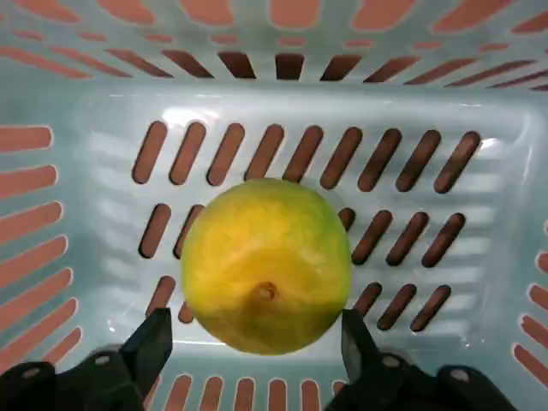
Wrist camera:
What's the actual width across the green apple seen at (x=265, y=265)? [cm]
7.4
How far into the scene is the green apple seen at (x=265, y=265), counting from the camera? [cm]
12.8
